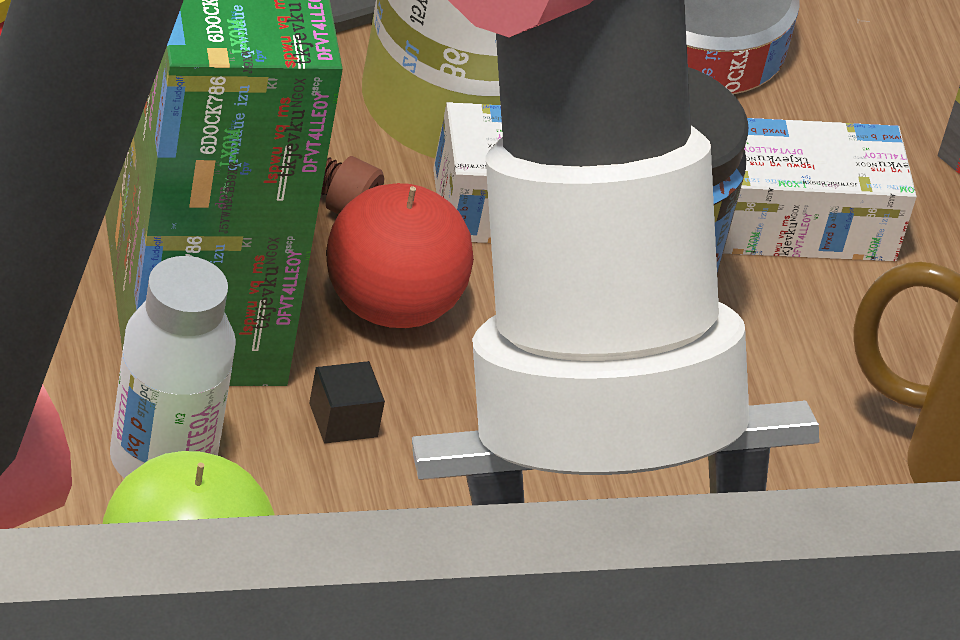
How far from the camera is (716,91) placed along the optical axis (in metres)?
1.627

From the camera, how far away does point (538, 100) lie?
3.388 feet

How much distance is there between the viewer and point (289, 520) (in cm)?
85.4

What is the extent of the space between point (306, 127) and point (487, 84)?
0.637 ft

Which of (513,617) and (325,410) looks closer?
(513,617)

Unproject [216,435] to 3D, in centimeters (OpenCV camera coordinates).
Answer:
(-10.2, 4.5, 157.3)

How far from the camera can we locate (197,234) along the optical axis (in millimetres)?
1561

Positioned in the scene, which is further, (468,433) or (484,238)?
(484,238)

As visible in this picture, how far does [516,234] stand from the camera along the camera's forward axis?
1045 mm

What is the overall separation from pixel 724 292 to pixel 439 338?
13.0 cm

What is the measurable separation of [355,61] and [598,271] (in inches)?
29.63

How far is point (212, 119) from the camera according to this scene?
1.519m

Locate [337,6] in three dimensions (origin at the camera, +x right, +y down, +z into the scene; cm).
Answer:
(-6.3, -13.8, 178.7)

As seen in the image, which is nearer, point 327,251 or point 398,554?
point 398,554

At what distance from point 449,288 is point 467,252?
1.7 cm

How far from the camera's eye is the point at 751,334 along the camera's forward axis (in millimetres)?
1694

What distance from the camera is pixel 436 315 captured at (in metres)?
1.646
